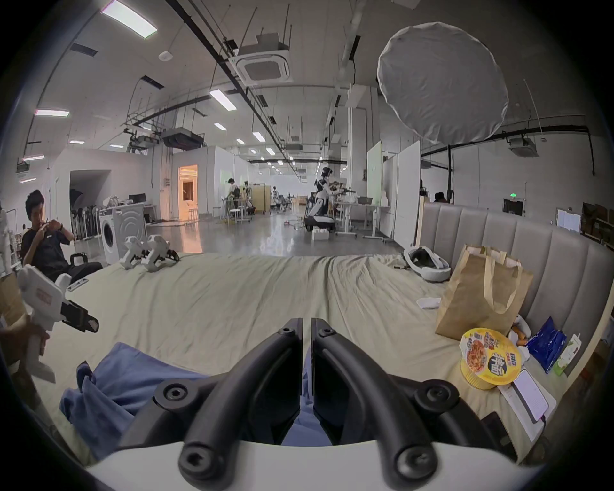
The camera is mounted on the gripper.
<question>Tell me how far into the scene the point at (350, 130) sits, measured from the camera. A rough figure will do.</question>
<answer>I'd say 5.3 m.</answer>
<question>Tell me the distance from the viewpoint to the point at (191, 218). A rough figure will do.</question>
<answer>That's 6.2 m.</answer>
<question>From the camera, how far is the point at (291, 155)? A rough figure will do.</question>
<answer>I'd estimate 7.0 m.</answer>
<question>What's the z-distance of the point at (313, 142) from the camera? A rough figure will do.</question>
<answer>Looks like 7.0 m.</answer>
<question>Which one is more in the foreground, the point at (386, 323) or the point at (219, 229)?</question>
<answer>The point at (386, 323).</answer>
<question>In three-dimensional space, how far apart are the point at (313, 142) and the point at (162, 317)? A rough figure will do.</question>
<answer>It's about 8.1 m.</answer>
<question>What depth does the camera see the point at (162, 317) at? A rough figure will do.</question>
<answer>Depth: 0.4 m.</answer>
<question>Find the distance between the point at (350, 130) and the point at (291, 155). A rough figure will do.</question>
<answer>It's about 2.7 m.</answer>
